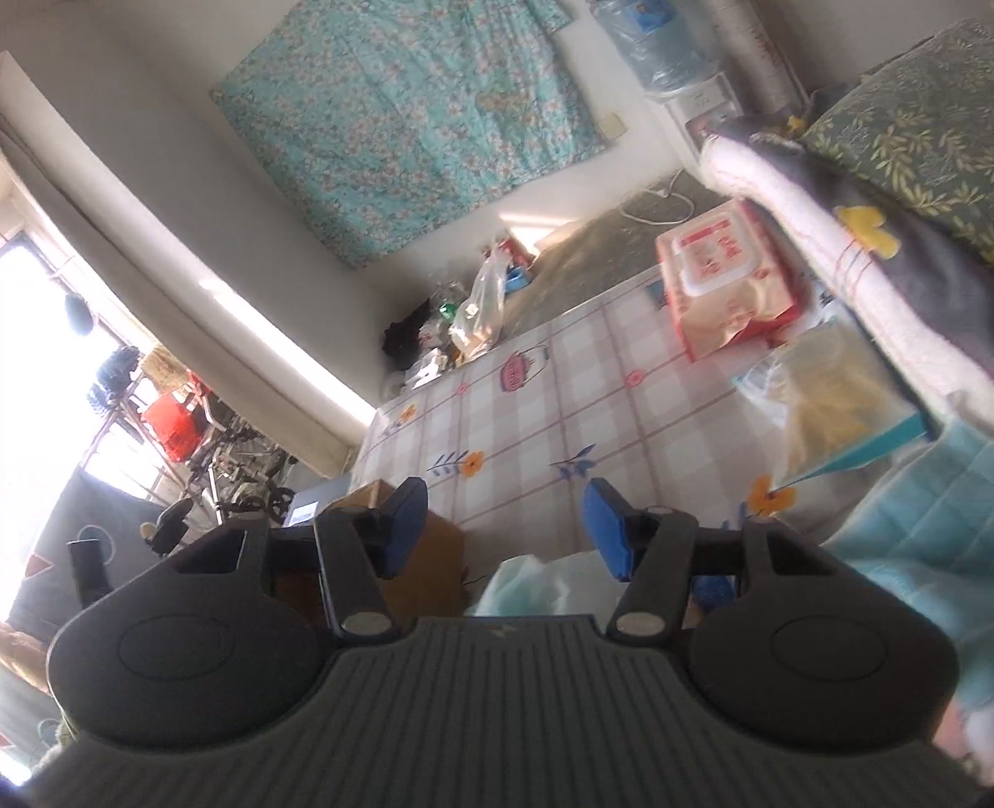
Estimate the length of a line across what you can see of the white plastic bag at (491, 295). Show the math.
Physical size ≈ 41.8 cm
Edge pixels: (462, 354), (511, 257)
Size in pixels = √((511 − 462)² + (354 − 257)²) = 109 px
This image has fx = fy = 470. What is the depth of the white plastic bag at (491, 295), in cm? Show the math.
Depth = focal length × physical size ÷ size in pixels = 470 × 41.8 ÷ 109 = 180.2 cm
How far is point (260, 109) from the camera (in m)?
1.535
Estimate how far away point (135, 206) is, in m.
1.232
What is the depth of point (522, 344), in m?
0.655
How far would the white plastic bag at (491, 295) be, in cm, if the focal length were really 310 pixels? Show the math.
Depth = focal length × physical size ÷ size in pixels = 310 × 41.8 ÷ 109 = 118.9 cm
